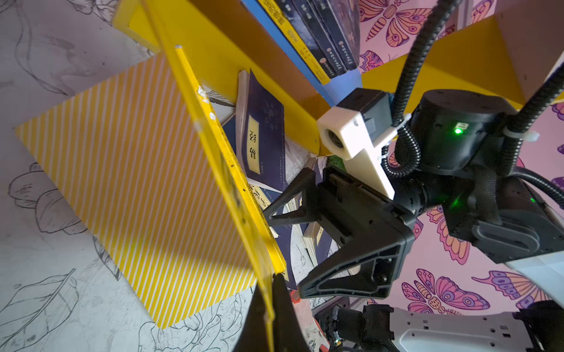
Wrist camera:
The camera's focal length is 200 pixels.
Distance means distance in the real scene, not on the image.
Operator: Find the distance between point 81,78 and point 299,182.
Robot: roughly 23.9 centimeters
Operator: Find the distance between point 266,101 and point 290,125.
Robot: roughly 10.7 centimeters
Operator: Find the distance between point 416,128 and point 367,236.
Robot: roughly 11.3 centimeters
